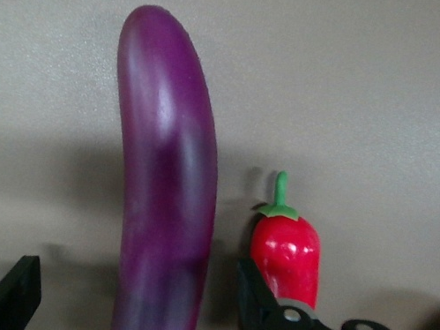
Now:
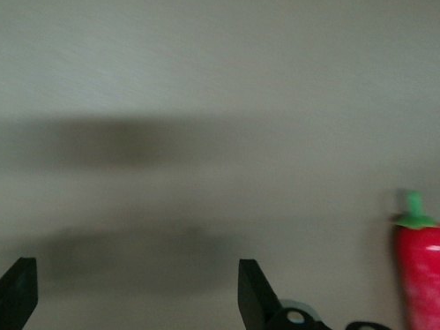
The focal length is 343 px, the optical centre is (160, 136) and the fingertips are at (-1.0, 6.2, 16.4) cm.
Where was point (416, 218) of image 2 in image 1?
[278, 207]
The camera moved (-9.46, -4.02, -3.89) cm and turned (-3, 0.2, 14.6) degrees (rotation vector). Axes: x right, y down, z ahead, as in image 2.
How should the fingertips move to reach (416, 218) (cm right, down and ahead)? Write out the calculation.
Same point in image 1: (278, 207)
Lens distortion: small
Corrected for the turn = (278, 207) rotated by (3, -0.2, -14.6) degrees = (288, 157)
Shift in x = 288 - 416 = -128 px
Pixels from centre = 288 - 160 = 128 px
Depth = (focal length · move right - pixels from centre · move ahead) / shift = (343 · (-9.46) - 128 · (-3.89)) / (-128) = (-3244.78 - (-497.92)) / (-128) = -2746.86 / (-128) = 21.5 cm
Right of the camera ≈ 16.3 cm
Down from the camera ≈ 5.2 cm
Offset = (right, down, depth) - fingertips = (16.3, 5.2, 21.5) - (-1.0, 6.2, 16.4) = (17.3, -1.0, 5.1) cm
Between the fingers? no
